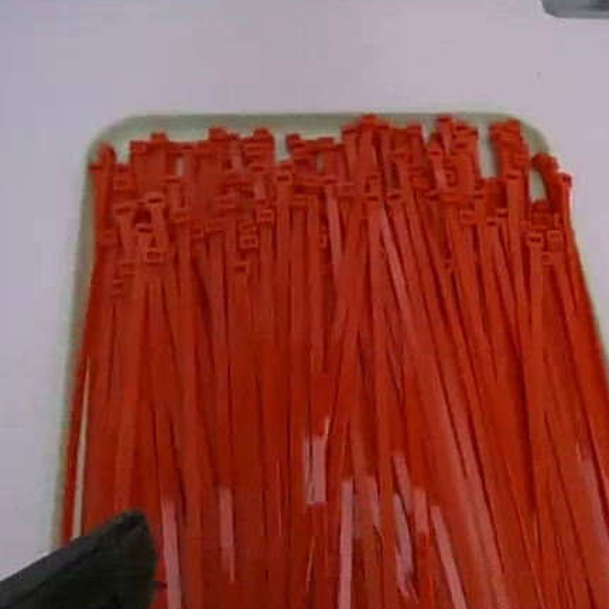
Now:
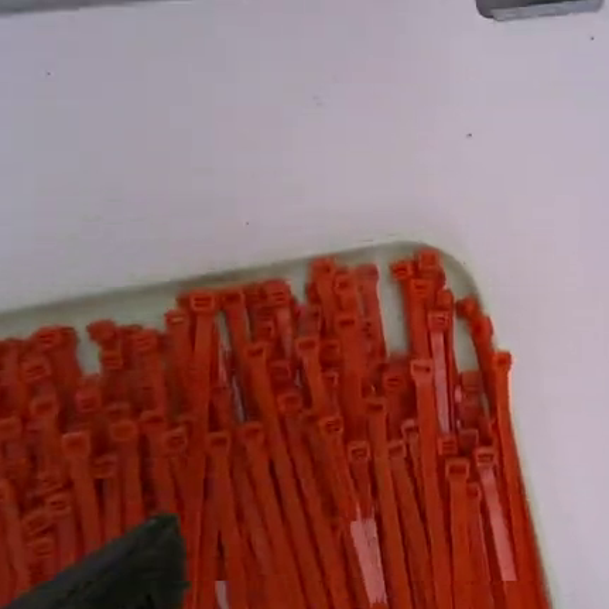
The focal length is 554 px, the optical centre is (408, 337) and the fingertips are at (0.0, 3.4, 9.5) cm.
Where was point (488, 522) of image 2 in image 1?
[555, 277]
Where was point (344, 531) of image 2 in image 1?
[454, 268]
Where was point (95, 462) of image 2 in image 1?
[293, 196]
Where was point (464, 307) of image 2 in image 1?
[536, 160]
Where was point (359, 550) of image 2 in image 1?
[464, 278]
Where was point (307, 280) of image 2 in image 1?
[433, 125]
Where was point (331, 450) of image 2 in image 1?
[448, 214]
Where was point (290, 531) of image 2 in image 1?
[417, 257]
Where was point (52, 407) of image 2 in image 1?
[263, 170]
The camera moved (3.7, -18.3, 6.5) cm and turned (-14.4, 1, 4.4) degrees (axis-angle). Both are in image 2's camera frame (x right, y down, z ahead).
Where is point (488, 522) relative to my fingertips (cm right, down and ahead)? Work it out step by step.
In image 1: (555, 277)
Lens distortion: small
Without the rotation = (555, 277) rotated by (14.4, -1, -4.4) degrees = (543, 118)
Disparity in y = 118 − 522 = -404 px
Pixels from centre = 118 − 337 = -219 px
Depth = (focal length × move down − pixels from centre × move ahead) ÷ disparity = (554 × (-18.3) − (-219) × 6.5) ÷ (-404) = (-10138.2 − (-1423.5)) ÷ (-404) = -8714.7 ÷ (-404) = 21.6 cm
Right of the camera = (x − centre x) × depth ÷ focal length = (488 − 408) × 21.6 ÷ 554 = 3.1 cm
Down from the camera = (y − centre y) × depth ÷ focal length = (522 − 337) × 21.6 ÷ 554 = 7.2 cm
Offset = (right, down, depth) − fingertips = (3.1, 7.2, 21.6) − (0.0, 3.4, 9.5) = (3.1, 3.8, 12.1) cm
Would the fingertips close on that exact spot? no
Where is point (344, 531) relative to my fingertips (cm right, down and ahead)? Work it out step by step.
In image 1: (454, 268)
Lens distortion: small
Without the rotation = (454, 268) rotated by (14.4, -1, -4.4) degrees = (436, 116)
Disparity in y = 116 − 531 = -415 px
Pixels from centre = 116 − 337 = -221 px
Depth = (focal length × move down − pixels from centre × move ahead) ÷ disparity = (554 × (-18.3) − (-221) × 6.5) ÷ (-415) = (-10138.2 − (-1436.5)) ÷ (-415) = -8701.7 ÷ (-415) = 21.0 cm
Right of the camera = (x − centre x) × depth ÷ focal length = (344 − 408) × 21.0 ÷ 554 = -2.4 cm
Down from the camera = (y − centre y) × depth ÷ focal length = (531 − 337) × 21.0 ÷ 554 = 7.4 cm
Offset = (right, down, depth) − fingertips = (-2.4, 7.4, 21.0) − (0.0, 3.4, 9.5) = (-2.4, 4.0, 11.5) cm
Would the fingertips close on that exact spot? no
